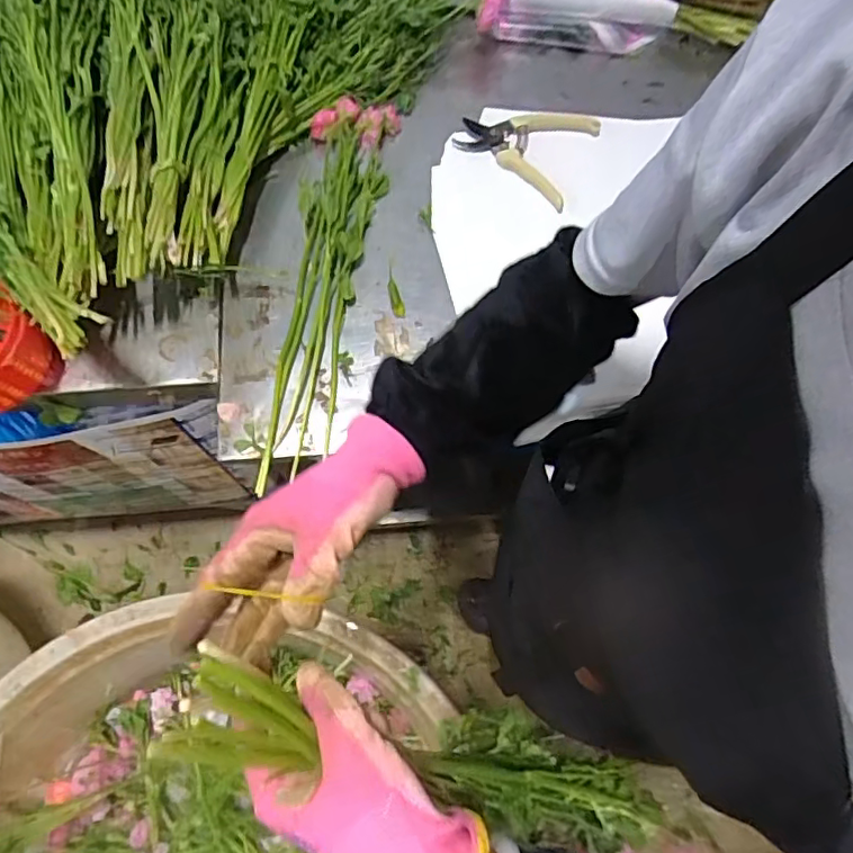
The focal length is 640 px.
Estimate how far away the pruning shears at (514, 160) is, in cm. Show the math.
Edge pixels: (452, 141), (561, 194)
Physical size across the line of sight: about 14.9 cm
Size in the image = sqrt((561 - 452)^2 + (194 - 141)^2) = 121 px
Distance from the camera = focal length * physical size / size in the image = 640 * 14.9 / 121 = 78.8 cm
